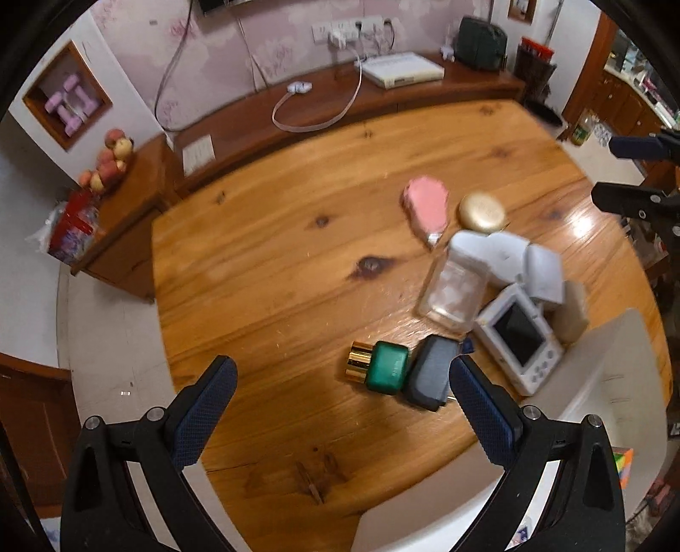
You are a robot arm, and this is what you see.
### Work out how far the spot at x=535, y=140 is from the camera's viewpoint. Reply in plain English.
The spot at x=535, y=140 sits about 0.288 meters away.

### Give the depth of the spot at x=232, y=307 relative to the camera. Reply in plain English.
0.236 meters from the camera.

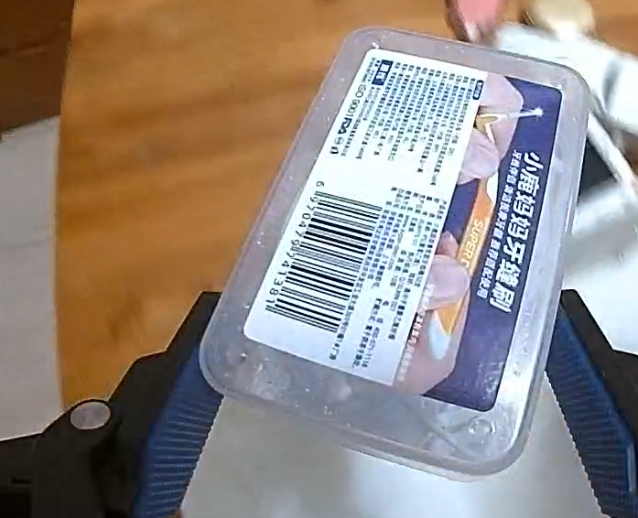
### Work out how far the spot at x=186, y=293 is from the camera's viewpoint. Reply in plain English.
The spot at x=186, y=293 sits about 0.317 meters away.

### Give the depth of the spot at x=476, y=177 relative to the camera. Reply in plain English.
0.095 meters from the camera.

